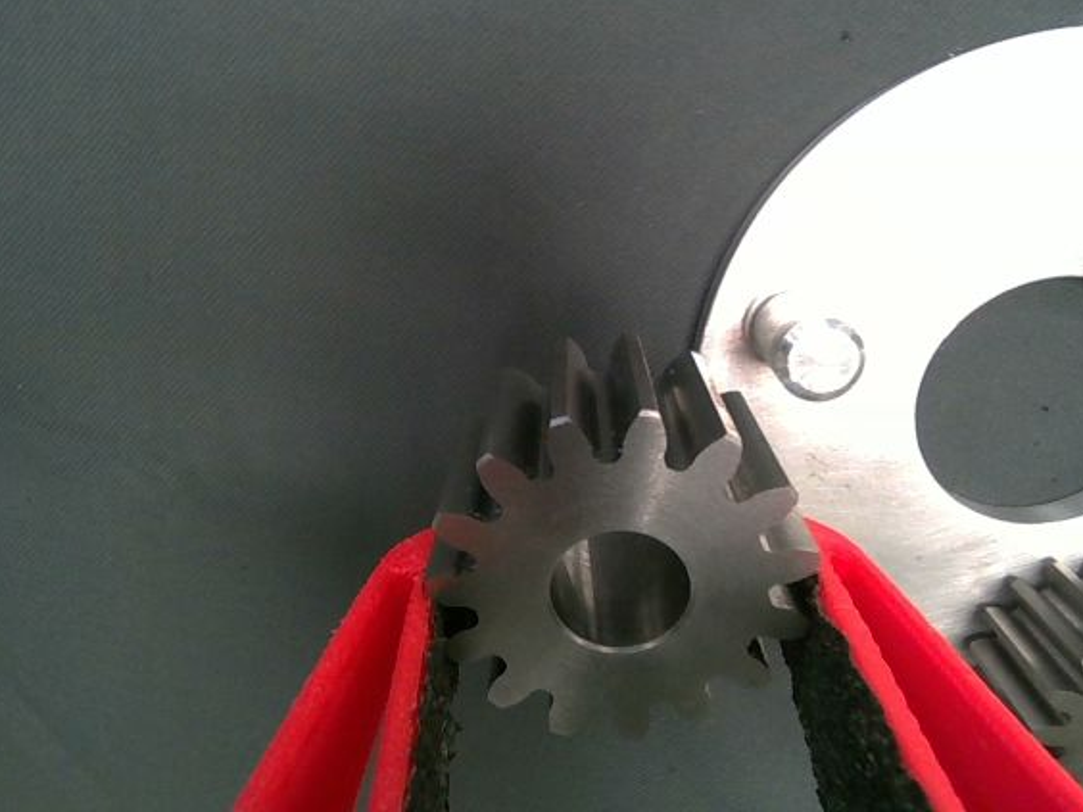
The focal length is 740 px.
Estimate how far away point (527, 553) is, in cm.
7.7
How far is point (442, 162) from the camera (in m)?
0.15
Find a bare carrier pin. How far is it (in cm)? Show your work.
Location: (805, 354)
Edges: (763, 301), (850, 388)
Span in the image = √((850 − 763)² + (388 − 301)²) = 123 px
Physical span ≈ 2.3 cm
Depth = focal length × physical span ÷ span in the image = 740 × 2.3 ÷ 123 = 13.8 cm
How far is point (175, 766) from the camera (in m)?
0.19
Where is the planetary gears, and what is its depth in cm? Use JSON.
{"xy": [623, 559], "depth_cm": 8.9}
